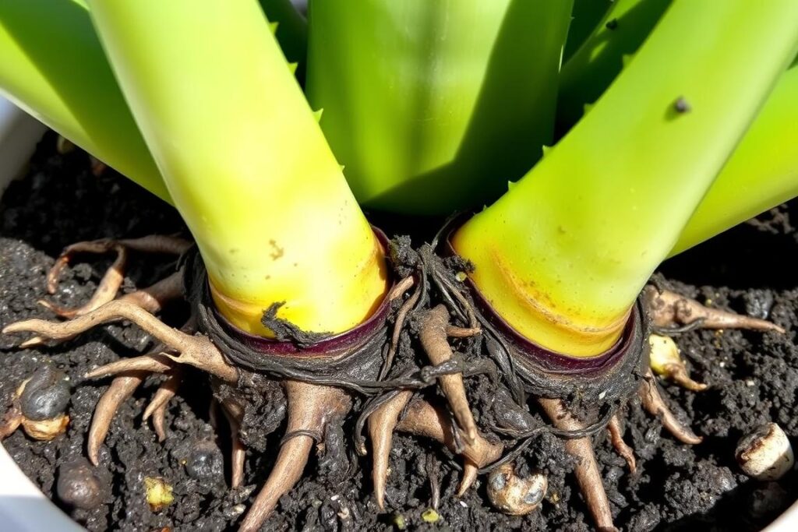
Compute the depth of the dark pebble in soil at (44, 394) in camera coordinates. No need to be exact.
I'd estimate 29 centimeters.
Find the distance between the small pebble at (516, 491) and the camera. No need to be exact.
27 centimeters.
Range to the brown root at (146, 322)? No need to be exact.
It's roughly 25 centimeters from the lens.
For this image, determine the depth of point (491, 82). No need to be exact.
I'd say 25 centimeters.
From this vantage point, how far off is the exposed root at (440, 356)? No need to be exact.
About 25 centimeters from the camera.
Measure the straight-line distance from the brown root at (146, 322) to the small pebble at (516, 491). No need to be exact.
Roughly 10 centimeters in a straight line.
